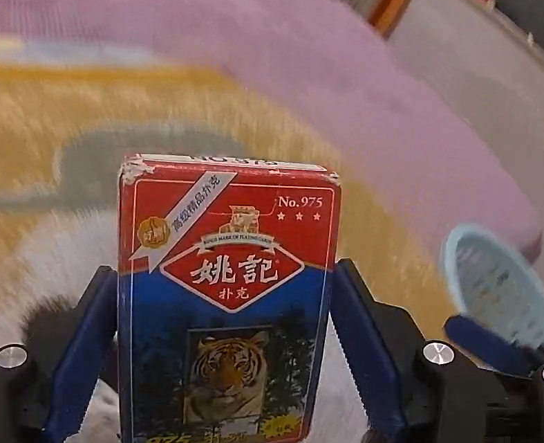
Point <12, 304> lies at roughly 169 millimeters from the camera.
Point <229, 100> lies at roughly 338 millimeters from the camera.
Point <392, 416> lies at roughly 73 millimeters from the camera.
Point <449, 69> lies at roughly 2032 millimeters from the camera.
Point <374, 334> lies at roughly 90 millimeters from the camera.
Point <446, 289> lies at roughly 338 millimeters from the camera.
